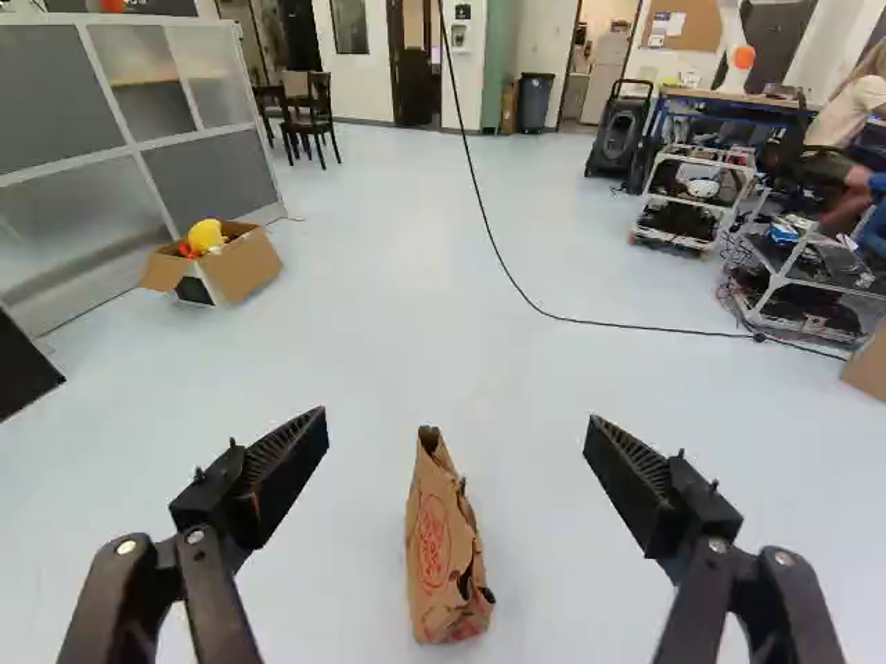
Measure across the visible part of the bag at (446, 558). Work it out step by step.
True size ≈ 48.1 cm
Opposite edges: (429, 428), (457, 641)
Apparent size = √((457 - 429)² + (641 - 428)²) = 215 px
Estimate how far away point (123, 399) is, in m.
1.32
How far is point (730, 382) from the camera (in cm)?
141.1
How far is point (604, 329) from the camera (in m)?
1.68
